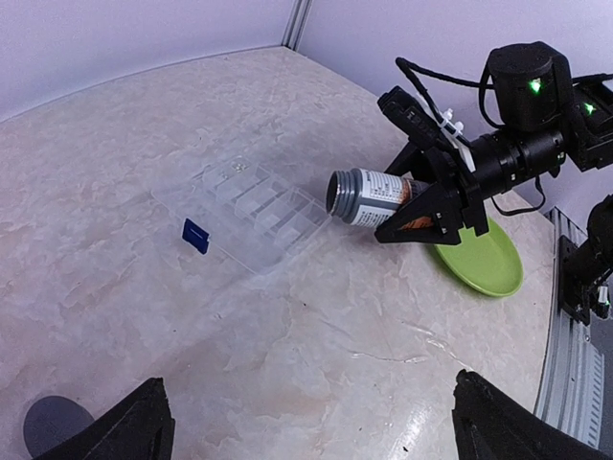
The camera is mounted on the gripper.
**Of the point at column 369, row 402 and the point at column 569, row 255, which sits deeper in the scene?**
point at column 569, row 255

**Let me know the depth of the point at column 403, row 447. Report lengths in cm.**
21.5

**please estimate depth for the point at column 364, row 426
Report lengths in cm.**
22.1

**is the point at column 26, row 293 behind the point at column 534, row 242 depth-wise**
no

**The point at column 185, row 33 is how far from the camera, in cm?**
52.0

**Kindly provide the distance between the point at column 26, row 293 and the point at column 364, row 426. Report lengths in cm.**
28.5

